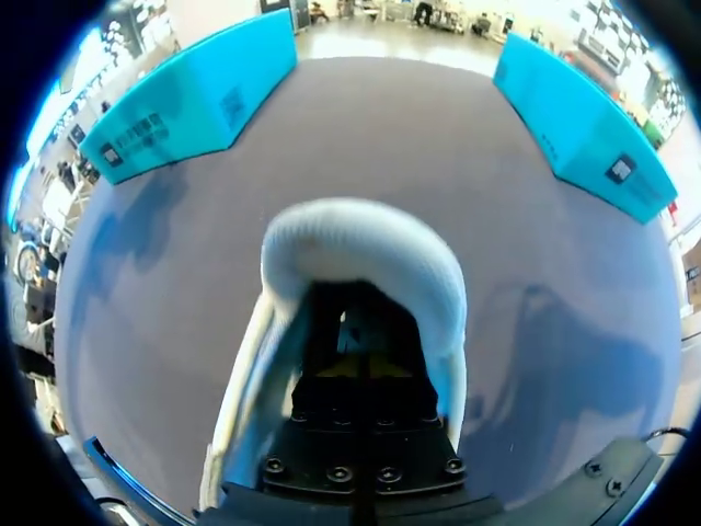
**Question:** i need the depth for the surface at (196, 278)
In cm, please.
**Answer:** 16 centimetres

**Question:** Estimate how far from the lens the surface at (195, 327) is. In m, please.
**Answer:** 0.14 metres

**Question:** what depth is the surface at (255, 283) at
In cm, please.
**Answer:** 16 centimetres

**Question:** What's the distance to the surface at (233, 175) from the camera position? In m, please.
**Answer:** 0.20 metres

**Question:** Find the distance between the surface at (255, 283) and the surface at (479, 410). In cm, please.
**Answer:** 19 centimetres

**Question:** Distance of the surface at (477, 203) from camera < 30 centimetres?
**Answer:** Yes

